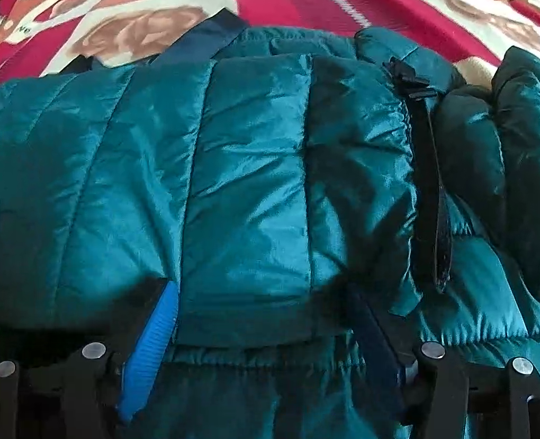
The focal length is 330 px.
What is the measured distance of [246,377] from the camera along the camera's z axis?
3.84 inches

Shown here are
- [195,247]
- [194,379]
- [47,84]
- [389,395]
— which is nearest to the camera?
[389,395]

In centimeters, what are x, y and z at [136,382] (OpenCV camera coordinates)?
(-3.4, 4.2, 7.1)

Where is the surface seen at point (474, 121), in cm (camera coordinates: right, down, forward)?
(9.7, -4.5, 12.8)

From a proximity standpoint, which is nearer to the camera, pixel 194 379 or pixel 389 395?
pixel 389 395

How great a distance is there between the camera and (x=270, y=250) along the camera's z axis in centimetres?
11.4

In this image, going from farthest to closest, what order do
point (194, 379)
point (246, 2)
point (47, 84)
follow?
point (246, 2), point (47, 84), point (194, 379)

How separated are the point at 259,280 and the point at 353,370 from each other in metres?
0.045

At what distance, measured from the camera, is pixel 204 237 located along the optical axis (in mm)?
117

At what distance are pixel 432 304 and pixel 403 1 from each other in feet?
1.256

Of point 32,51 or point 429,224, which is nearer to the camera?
point 429,224

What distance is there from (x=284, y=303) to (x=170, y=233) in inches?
1.91

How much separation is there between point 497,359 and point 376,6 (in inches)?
15.24

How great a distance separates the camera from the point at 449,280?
0.106m

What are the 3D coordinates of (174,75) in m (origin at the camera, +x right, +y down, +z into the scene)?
(-0.049, -0.074, 0.152)

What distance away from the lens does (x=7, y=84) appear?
160 millimetres

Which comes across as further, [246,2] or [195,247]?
[246,2]

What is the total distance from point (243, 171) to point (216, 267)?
0.039m

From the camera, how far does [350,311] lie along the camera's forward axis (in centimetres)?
10.6

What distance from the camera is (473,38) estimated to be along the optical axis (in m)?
0.269

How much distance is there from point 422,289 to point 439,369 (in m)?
0.043

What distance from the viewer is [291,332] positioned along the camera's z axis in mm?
106

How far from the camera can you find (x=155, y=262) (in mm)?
112
